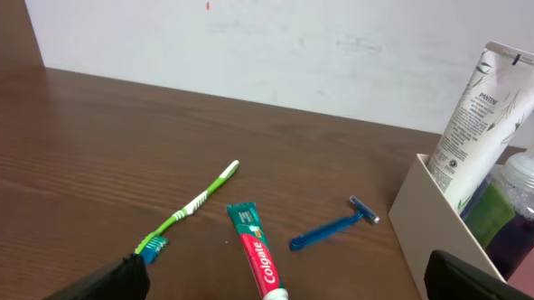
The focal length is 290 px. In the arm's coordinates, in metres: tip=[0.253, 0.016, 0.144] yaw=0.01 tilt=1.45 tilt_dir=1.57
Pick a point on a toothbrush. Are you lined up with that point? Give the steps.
Toothbrush: pixel (154, 243)
Where the gripper would land if it went straight down: below the image
Offset right in the image ≈ -0.098 m
Offset up in the image ≈ 0.128 m
Image right, in the arm's axes = (cos(yaw), sin(yaw)) = (cos(0.01), sin(0.01)) = (1.000, 0.010)
Image up, in the arm's axes = (-sin(yaw), cos(yaw)) = (-0.010, 1.000)
Move = offset right × image right + offset up × image up = -0.098 × (1.000, 0.010) + 0.128 × (-0.010, 1.000) = (-0.099, 0.127) m
Target = tip + move = (0.253, 0.016) + (-0.099, 0.127) = (0.154, 0.143) m
Length of the move = √((-0.099)² + 0.127²) = 0.161 m
Lined up (within 0.02 m)? 0.161 ≥ 0.02, so no
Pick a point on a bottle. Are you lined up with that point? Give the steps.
Bottle: pixel (515, 215)
Where the gripper would land if it went straight down: below the image
Offset right in the image ≈ 0.216 m
Offset up in the image ≈ 0.127 m
Image right, in the arm's axes = (cos(yaw), sin(yaw)) = (cos(0.01), sin(0.01)) = (1.000, 0.010)
Image up, in the arm's axes = (-sin(yaw), cos(yaw)) = (-0.010, 1.000)
Move = offset right × image right + offset up × image up = 0.216 × (1.000, 0.010) + 0.127 × (-0.010, 1.000) = (0.215, 0.129) m
Target = tip + move = (0.253, 0.016) + (0.215, 0.129) = (0.468, 0.145) m
Length of the move = √(0.215² + 0.129²) = 0.251 m
Lined up (within 0.02 m)? 0.251 ≥ 0.02, so no
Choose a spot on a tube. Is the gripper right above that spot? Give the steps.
Tube: pixel (515, 75)
Where the gripper would land if it went straight down: below the image
Offset right in the image ≈ 0.185 m
Offset up in the image ≈ 0.175 m
Image right, in the arm's axes = (cos(yaw), sin(yaw)) = (cos(0.01), sin(0.01)) = (1.000, 0.010)
Image up, in the arm's axes = (-sin(yaw), cos(yaw)) = (-0.010, 1.000)
Move = offset right × image right + offset up × image up = 0.185 × (1.000, 0.010) + 0.175 × (-0.010, 1.000) = (0.183, 0.177) m
Target = tip + move = (0.253, 0.016) + (0.183, 0.177) = (0.436, 0.193) m
Length of the move = √(0.183² + 0.177²) = 0.255 m
Lined up (within 0.02 m)? 0.255 ≥ 0.02, so no
